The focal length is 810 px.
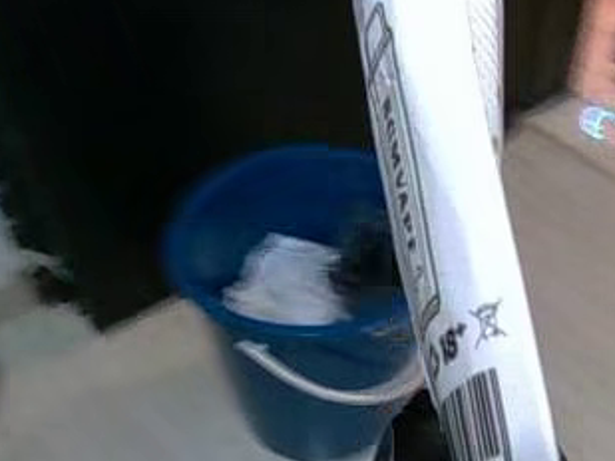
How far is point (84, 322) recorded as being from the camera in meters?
1.092

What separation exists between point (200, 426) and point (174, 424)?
0.031 m

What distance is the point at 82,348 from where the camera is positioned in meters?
1.062

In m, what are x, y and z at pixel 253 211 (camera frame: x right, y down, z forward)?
(-0.059, -0.020, 0.928)

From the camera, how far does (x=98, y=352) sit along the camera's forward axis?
1056mm

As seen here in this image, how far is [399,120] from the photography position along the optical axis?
0.277 feet

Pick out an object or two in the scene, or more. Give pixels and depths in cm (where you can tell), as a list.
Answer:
- white printed tube (440, 219): 7.5 cm
- bucket (289, 318)

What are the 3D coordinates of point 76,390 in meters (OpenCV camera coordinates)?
(-0.284, 0.200, 1.017)

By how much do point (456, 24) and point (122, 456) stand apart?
0.934m

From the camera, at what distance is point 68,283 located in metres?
1.045

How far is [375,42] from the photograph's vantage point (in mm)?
96

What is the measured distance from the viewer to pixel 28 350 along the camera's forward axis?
41.76 inches

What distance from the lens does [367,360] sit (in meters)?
0.785
